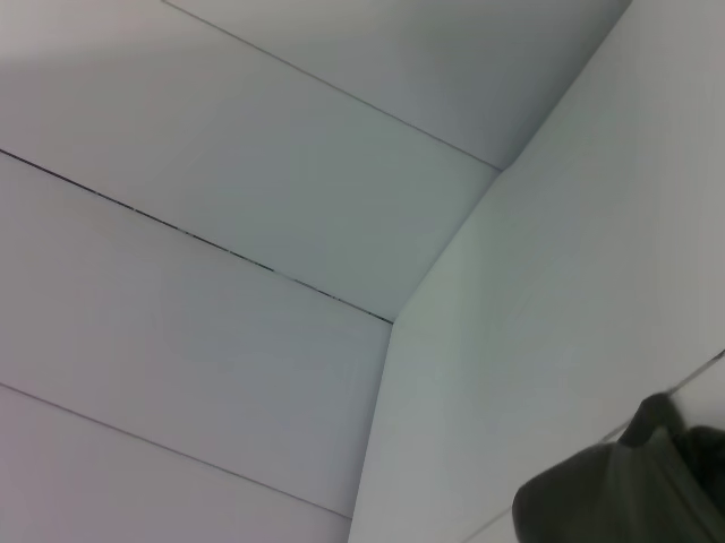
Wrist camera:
Depth of point (x=399, y=62) from the viewer in inches? Roughly is fine.
around 38 inches
Depth of point (x=409, y=165) from the viewer in inches? Roughly is fine.
around 43 inches
Depth of point (x=449, y=337) from the viewer in inches? Roughly is fine.
around 38 inches
Depth of point (x=295, y=298) from the viewer in inches? Roughly is fine.
around 50 inches
